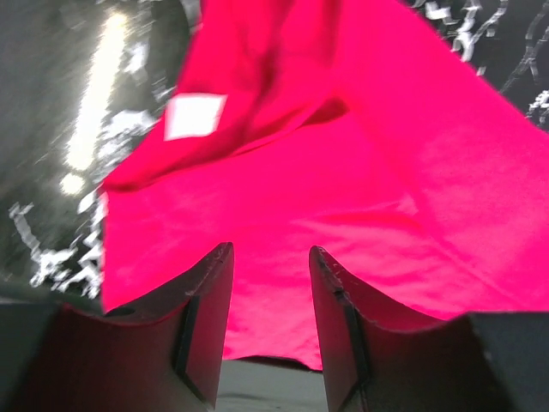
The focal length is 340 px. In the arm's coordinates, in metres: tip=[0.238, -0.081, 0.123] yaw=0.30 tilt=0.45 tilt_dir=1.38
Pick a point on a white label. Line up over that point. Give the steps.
White label: pixel (193, 113)
Spot straight below the gripper: (241, 173)
Offset right in the picture ≈ -0.029 m
Offset up in the picture ≈ 0.042 m
Picture right, in the arm's axes = (cos(yaw), sin(yaw)) = (cos(0.30), sin(0.30)) = (0.955, 0.296)
Picture up, in the arm's axes = (-sin(yaw), cos(yaw)) = (-0.296, 0.955)
Move = offset right × picture right + offset up × picture up = -0.029 × (0.955, 0.296) + 0.042 × (-0.296, 0.955) = (-0.040, 0.032) m
New position = tip + move = (0.238, -0.081) + (-0.040, 0.032) = (0.198, -0.049) m
Distance to move = √((-0.040)² + 0.032²) = 0.051 m
Lined up already (within 0.02 m)? 0.051 ≥ 0.02, so no
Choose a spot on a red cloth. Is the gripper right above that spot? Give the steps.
Red cloth: pixel (363, 145)
Spot straight below the gripper: (241, 173)
Offset right in the picture ≈ 0.093 m
Offset up in the picture ≈ 0.015 m
Picture right, in the arm's axes = (cos(yaw), sin(yaw)) = (cos(0.30), sin(0.30)) = (0.955, 0.296)
Picture up, in the arm's axes = (-sin(yaw), cos(yaw)) = (-0.296, 0.955)
Move = offset right × picture right + offset up × picture up = 0.093 × (0.955, 0.296) + 0.015 × (-0.296, 0.955) = (0.084, 0.042) m
New position = tip + move = (0.238, -0.081) + (0.084, 0.042) = (0.322, -0.039) m
Distance to move = √(0.084² + 0.042²) = 0.094 m
Lined up (within 0.02 m)? 0.094 ≥ 0.02, so no
